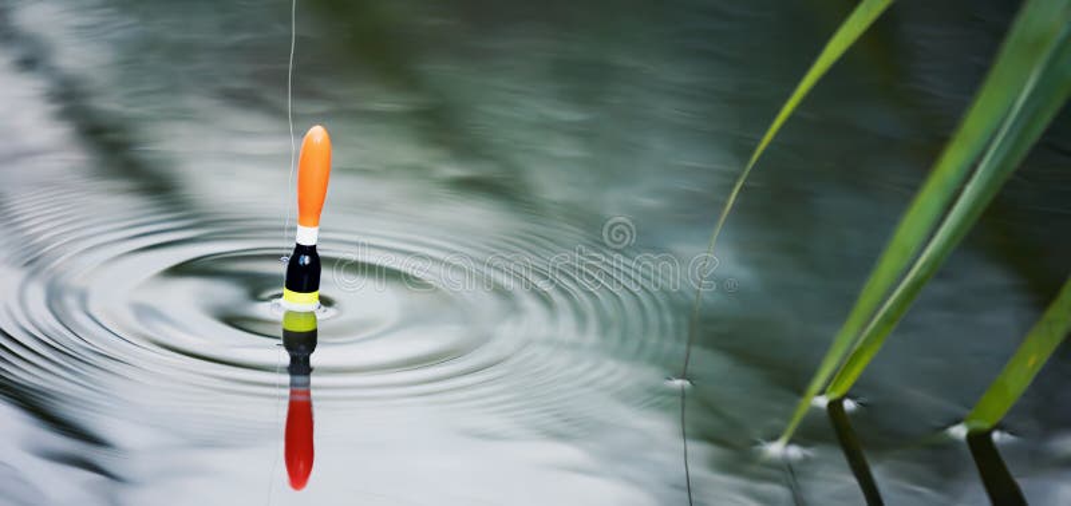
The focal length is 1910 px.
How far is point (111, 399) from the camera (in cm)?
75.9
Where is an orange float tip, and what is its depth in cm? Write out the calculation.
Position in the image: (312, 176)
Opposite edges: (307, 226), (317, 125)
Size in pixels = sqrt((317 - 307)**2 + (226 - 125)**2) = 101 px
Real size ~ 4.6 cm
Distance = focal length * real size / size in pixels = 1910 * 4.6 / 101 = 87.0 cm
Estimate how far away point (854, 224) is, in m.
1.03
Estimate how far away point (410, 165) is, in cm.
110.2
